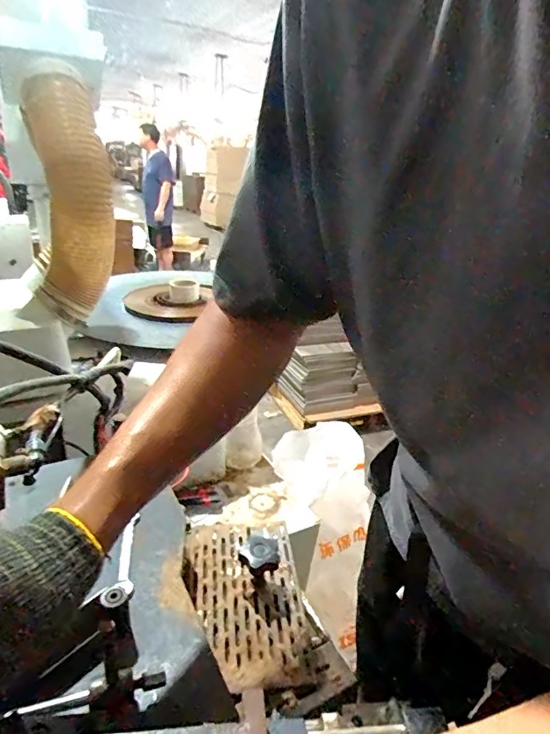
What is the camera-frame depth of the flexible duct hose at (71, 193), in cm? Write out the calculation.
Opposite edges: (56, 62), (77, 323)
Actual size across the line of sight ≈ 47.8 cm
Size in the image = √((77 - 56)² + (323 - 62)²) = 262 px
Focal length ≈ 460 px
Distance = focal length × actual size / size in the image = 460 × 47.8 / 262 = 83.9 cm
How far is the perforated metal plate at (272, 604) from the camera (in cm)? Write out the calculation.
Opposite edges: (217, 523), (295, 689)
Actual size across the line of sight ≈ 21.7 cm
Size in the image = √((295 - 217)² + (689 - 523)²) = 183 px
Distance = focal length × actual size / size in the image = 460 × 21.7 / 183 = 54.5 cm
